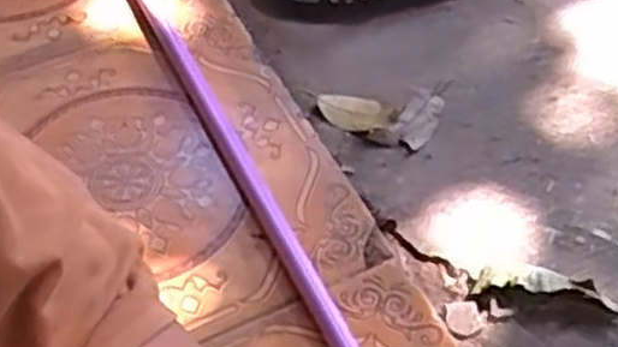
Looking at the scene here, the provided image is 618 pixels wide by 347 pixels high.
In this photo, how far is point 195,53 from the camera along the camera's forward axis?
1038mm

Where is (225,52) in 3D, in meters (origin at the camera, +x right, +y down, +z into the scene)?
(-0.094, -0.137, 1.044)

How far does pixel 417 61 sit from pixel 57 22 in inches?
16.68

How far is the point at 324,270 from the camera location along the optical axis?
0.87 meters

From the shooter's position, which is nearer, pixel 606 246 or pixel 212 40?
pixel 606 246

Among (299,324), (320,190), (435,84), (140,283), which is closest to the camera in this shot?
(140,283)

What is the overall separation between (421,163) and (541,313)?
0.21 meters

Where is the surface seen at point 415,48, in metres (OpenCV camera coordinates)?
(0.124, -0.145, 1.065)

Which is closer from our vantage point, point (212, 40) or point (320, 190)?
point (320, 190)

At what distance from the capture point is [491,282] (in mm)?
857

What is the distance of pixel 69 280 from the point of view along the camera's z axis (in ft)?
1.08

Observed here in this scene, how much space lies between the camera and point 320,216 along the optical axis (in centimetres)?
90.2

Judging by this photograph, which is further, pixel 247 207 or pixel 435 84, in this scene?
pixel 435 84

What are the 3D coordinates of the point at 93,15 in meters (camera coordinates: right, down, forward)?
(-0.251, -0.184, 1.081)

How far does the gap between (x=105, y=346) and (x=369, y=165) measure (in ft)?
2.13

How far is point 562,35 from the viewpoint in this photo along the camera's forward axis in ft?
3.52

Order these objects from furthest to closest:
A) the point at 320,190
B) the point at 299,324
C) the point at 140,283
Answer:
1. the point at 320,190
2. the point at 299,324
3. the point at 140,283

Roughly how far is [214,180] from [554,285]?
0.35 m

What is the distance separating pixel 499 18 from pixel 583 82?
13.5 centimetres

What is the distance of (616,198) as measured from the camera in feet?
3.07

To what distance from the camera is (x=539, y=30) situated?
108.8 cm

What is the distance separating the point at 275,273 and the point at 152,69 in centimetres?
29.7

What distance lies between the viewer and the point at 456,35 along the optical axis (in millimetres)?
1077
